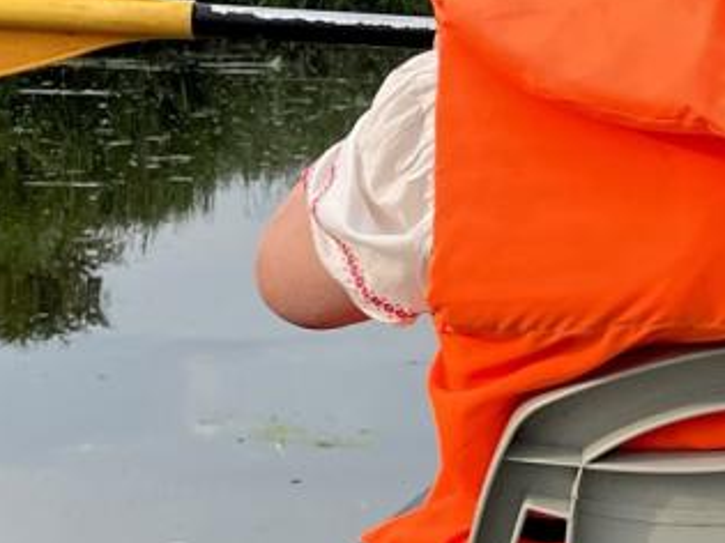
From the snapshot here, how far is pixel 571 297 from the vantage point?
1.81m

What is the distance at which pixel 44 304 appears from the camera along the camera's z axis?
6.25 meters

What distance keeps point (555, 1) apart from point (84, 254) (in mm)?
5405

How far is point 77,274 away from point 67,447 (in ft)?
6.73

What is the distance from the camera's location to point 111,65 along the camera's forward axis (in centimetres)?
1725

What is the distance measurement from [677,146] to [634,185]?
4cm

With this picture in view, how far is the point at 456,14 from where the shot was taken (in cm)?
179

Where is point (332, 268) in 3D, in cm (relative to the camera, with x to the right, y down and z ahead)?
(-2, 0, 203)

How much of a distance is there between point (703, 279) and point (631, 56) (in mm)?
172

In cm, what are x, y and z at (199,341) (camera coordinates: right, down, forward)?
(-35, 15, 573)

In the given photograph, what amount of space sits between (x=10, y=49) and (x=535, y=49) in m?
1.72

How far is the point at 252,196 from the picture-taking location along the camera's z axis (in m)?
8.38

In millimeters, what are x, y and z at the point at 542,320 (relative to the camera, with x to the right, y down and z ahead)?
(126, 35, 1832)

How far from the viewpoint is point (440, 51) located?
1854 mm

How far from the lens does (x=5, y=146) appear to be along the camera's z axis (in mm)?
10369

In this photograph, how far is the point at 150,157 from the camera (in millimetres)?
9814

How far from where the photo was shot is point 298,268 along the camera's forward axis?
2.08 meters

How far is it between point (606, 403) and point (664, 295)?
4.1 inches
